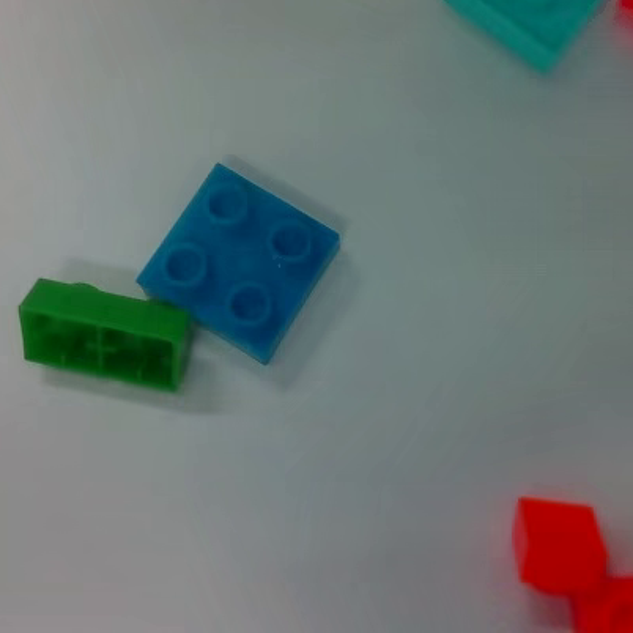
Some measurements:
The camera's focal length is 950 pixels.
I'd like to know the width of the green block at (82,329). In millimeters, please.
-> 17mm.
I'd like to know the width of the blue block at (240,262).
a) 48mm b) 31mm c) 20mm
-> b
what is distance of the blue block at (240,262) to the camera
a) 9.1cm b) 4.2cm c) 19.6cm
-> c
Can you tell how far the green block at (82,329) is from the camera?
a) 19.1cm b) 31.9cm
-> a
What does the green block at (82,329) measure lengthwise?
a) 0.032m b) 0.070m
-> a
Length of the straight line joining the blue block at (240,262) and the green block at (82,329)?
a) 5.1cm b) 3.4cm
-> b
